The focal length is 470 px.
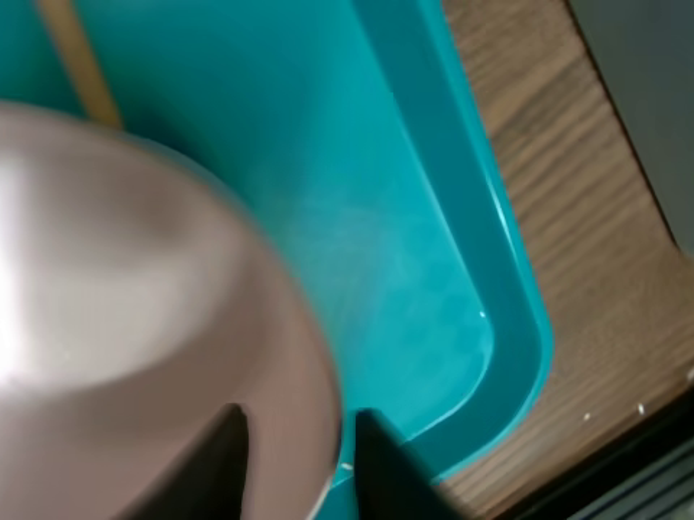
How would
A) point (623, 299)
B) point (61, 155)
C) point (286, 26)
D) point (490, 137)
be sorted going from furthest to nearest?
point (623, 299), point (490, 137), point (286, 26), point (61, 155)

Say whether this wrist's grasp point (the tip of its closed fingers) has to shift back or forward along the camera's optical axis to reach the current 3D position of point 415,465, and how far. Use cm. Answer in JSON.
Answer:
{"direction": "back", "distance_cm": 2.5}

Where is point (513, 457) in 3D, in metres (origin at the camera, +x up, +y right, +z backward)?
(-0.097, 0.081, -0.238)

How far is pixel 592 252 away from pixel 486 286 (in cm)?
5.0

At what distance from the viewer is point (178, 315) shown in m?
0.125

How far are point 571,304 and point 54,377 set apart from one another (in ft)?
0.632

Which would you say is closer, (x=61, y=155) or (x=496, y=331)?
(x=61, y=155)

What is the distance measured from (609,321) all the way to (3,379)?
230 mm

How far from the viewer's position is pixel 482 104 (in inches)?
5.93

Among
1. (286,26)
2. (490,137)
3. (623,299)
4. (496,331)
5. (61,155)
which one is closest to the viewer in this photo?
(61,155)

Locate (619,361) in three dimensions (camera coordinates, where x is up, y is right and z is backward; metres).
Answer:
(-0.048, 0.127, -0.231)

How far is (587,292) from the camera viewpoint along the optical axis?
203 millimetres

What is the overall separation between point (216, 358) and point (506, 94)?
120 mm

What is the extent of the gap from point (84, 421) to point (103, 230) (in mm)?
58

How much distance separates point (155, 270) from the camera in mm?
119

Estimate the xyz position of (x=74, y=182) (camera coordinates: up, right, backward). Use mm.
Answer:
(18, -64, -104)

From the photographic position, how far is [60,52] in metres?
0.105

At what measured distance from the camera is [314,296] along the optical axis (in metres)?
0.159

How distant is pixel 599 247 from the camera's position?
0.638ft

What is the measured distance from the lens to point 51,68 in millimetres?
107

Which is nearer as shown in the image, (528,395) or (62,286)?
(62,286)

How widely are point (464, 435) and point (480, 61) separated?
0.147 metres

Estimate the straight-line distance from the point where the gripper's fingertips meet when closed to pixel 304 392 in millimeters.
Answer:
23

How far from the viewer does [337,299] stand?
0.533ft

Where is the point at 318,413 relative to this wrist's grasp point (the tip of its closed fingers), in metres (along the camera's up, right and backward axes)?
(-0.004, 0.003, -0.021)

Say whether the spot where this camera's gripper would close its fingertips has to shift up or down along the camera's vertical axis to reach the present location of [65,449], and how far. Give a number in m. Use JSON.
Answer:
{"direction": "down", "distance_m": 0.020}

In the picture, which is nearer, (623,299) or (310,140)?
(310,140)
